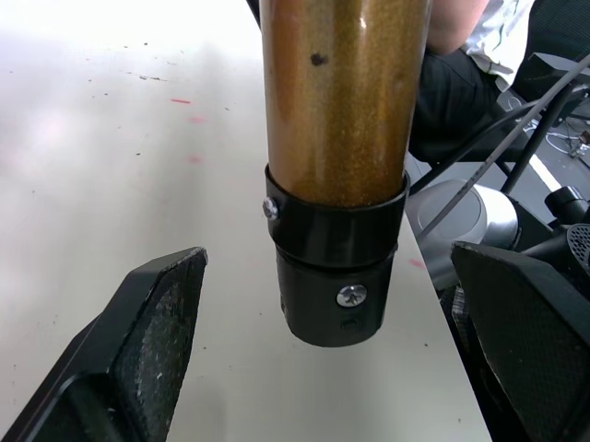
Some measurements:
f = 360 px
How far is pixel (47,166) from pixel (171,206) in meters? Round it.
0.06 m

What depth does the camera see pixel (270,102) at in meters? Round it.
0.08 m

Kindly provide the distance between pixel (311,121) and pixel (337,165). (Unit: meters) Round it.
0.01 m

What margin of depth does pixel (510,238) have over pixel (311,121) in meters? Round it.
0.25 m

